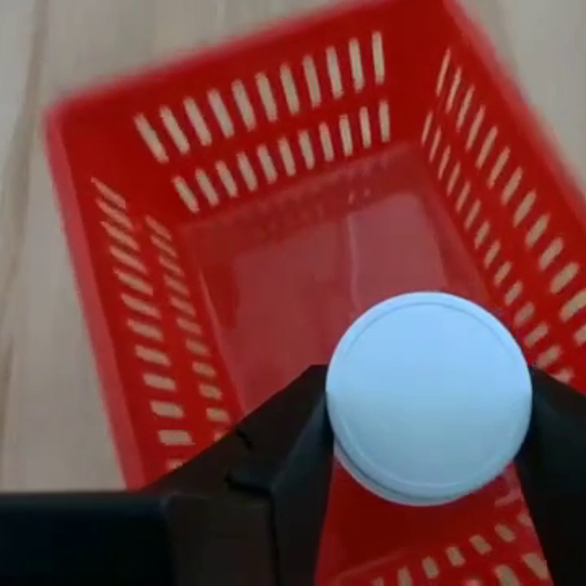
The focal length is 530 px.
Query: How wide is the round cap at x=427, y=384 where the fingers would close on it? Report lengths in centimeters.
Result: 3.6 centimeters or so.
